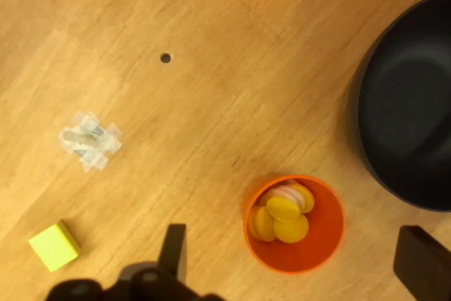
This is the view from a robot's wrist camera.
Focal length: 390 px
Which side edge of the image is the yellow block at 54,244 not nearer to than the orange cup, right or left?
right
For a vector drawn from the yellow block at 54,244 to the orange cup in image coordinates, does its horizontal component point right or left?
right
